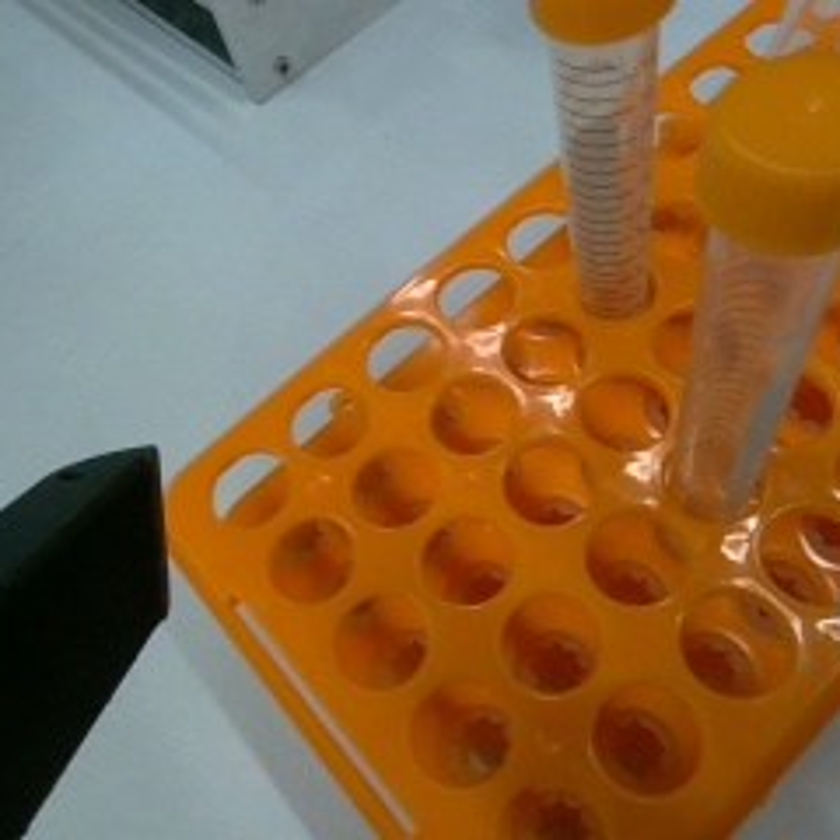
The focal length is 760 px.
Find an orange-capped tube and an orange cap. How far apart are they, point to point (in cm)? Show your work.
Orange-capped tube: pixel (610, 260), depth ≈ 15.2 cm
Orange cap: pixel (817, 113), depth ≈ 7.8 cm
Difference in the image plane ≈ 0.3 cm
Depth difference = 15.2 − 7.8 = 7.4 cm
Straight-line distance = √(difference in the image plane² + depth difference²) = √(0.3² + 7.4²) = 7.4 cm
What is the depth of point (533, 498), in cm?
15.4
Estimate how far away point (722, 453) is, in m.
0.126
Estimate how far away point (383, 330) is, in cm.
17.7
